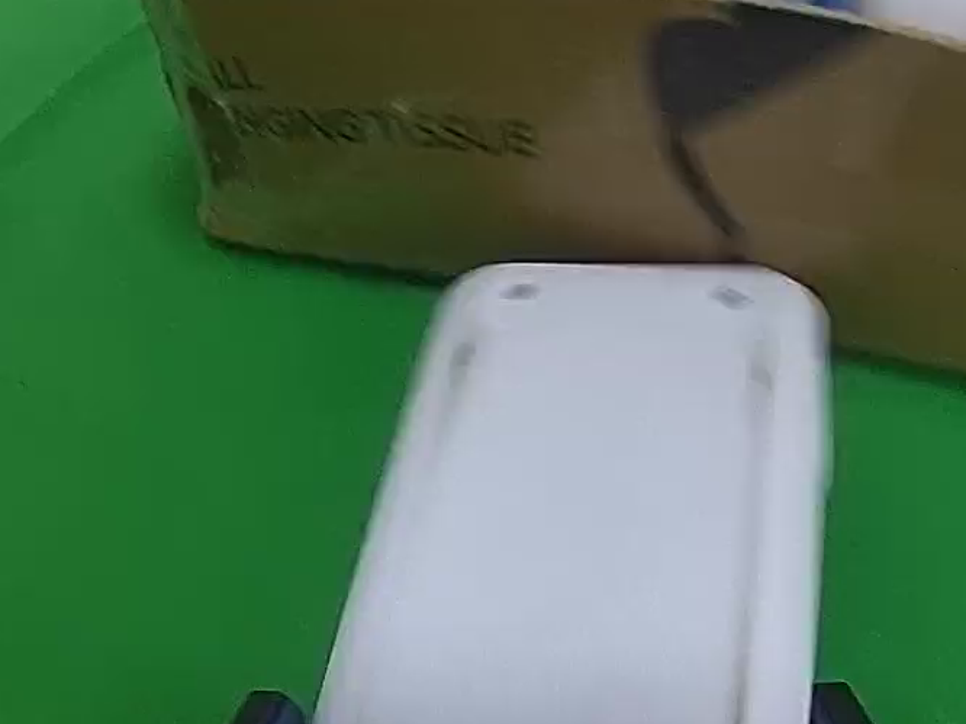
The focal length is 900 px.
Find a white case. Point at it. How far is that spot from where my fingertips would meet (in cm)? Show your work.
Where the fingertips would meet: pixel (563, 709), depth ≈ 12.9 cm
White case: pixel (580, 605), depth ≈ 10.7 cm
Forward = object depth - fingertip depth = 10.7 - 12.9 = -2.2 cm
Right of the fingertips ≈ 0.2 cm
Down from the fingertips ≈ -1.9 cm
Total distance = sqrt(forward^2 + right^2 + down^2) = sqrt((-2.2)^2 + 0.2^2 + (-1.9)^2) = 2.9 cm
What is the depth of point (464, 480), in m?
0.12
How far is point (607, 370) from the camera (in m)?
0.12
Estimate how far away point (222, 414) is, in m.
0.17
